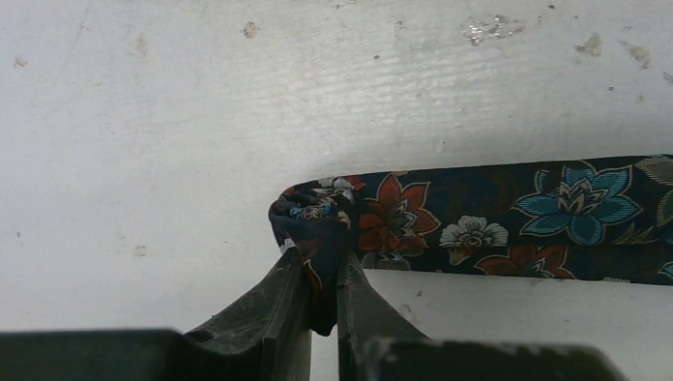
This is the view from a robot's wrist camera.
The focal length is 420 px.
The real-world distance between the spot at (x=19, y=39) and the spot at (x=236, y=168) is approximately 6 inches.
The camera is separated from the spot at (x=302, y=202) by 6 inches.
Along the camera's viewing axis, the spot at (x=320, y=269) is 5 inches out.
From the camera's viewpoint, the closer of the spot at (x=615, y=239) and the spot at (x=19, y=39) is the spot at (x=615, y=239).
